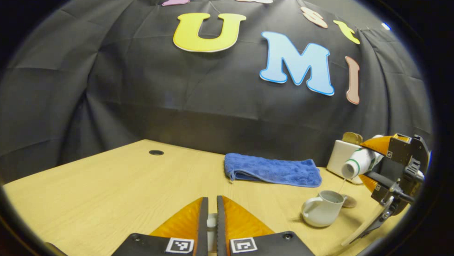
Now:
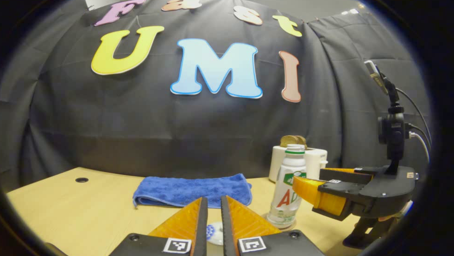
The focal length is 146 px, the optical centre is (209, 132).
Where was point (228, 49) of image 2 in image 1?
[306, 48]
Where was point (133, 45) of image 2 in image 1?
[219, 28]
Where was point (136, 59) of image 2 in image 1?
[226, 41]
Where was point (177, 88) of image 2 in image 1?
[266, 74]
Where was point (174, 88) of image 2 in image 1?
[263, 74]
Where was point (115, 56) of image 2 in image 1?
[200, 36]
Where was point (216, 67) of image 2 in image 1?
[298, 62]
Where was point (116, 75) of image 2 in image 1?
[205, 53]
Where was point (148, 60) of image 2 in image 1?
[236, 45]
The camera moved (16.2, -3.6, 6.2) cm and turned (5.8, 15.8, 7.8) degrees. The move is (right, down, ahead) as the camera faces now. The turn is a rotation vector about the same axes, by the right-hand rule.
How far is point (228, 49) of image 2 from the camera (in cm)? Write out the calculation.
Same point in image 1: (306, 48)
Lens distortion: too large to triangulate
Depth by eye ≈ 55.6 cm
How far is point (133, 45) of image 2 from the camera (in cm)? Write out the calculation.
Same point in image 1: (219, 28)
Lens distortion: too large to triangulate
Depth by eye ≈ 47.7 cm
